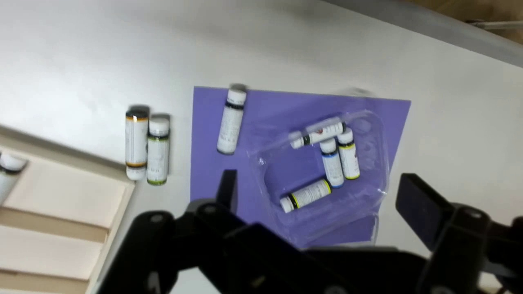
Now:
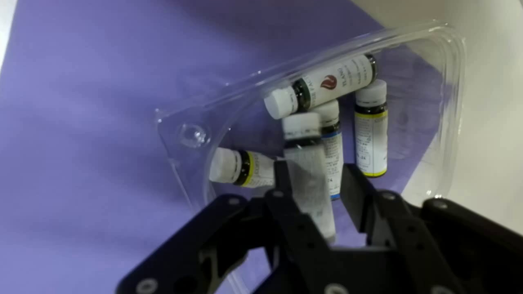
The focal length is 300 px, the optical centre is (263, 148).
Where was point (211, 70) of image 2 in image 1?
[260, 145]
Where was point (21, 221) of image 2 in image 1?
hidden
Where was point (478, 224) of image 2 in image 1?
on the gripper
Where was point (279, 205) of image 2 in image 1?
on the gripper
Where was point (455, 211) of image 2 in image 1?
on the gripper
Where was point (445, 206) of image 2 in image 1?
on the gripper
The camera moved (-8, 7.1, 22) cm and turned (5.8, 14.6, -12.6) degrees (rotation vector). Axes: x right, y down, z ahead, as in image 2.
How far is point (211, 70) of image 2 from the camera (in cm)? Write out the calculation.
Match in image 1: (260, 145)
Lens distortion: small
Without the rotation = (260, 145) rotated by (-5.8, -14.6, 12.6) degrees = (179, 167)
Parallax in y = 167 - 70 = 97 px
Pixels from centre = 167 - 148 = 19 px
Depth = (focal length * move down - pixels from centre * move ahead) / parallax = (300 * 7.1 - 19 * 22) / 97 = (2130 - 418) / 97 = 1712 / 97 = 17.6 cm
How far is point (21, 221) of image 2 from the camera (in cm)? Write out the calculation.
Match in image 1: hidden, so can't triangulate
Depth by eye ~ 16.7 cm
